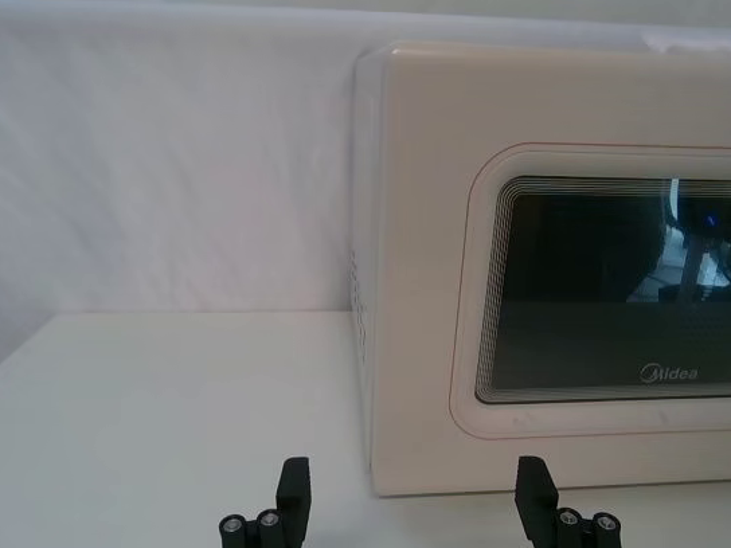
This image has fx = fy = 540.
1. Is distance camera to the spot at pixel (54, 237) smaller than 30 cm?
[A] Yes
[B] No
B
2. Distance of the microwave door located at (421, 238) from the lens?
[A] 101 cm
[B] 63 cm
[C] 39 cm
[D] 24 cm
D
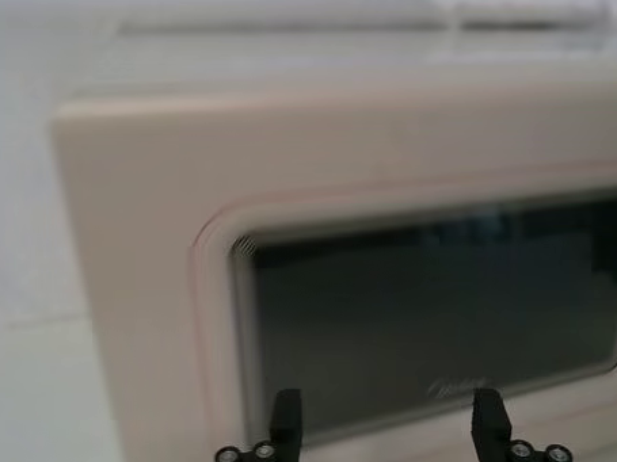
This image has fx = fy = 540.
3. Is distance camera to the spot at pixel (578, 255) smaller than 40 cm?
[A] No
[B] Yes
B
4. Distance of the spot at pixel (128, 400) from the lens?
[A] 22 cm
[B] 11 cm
A
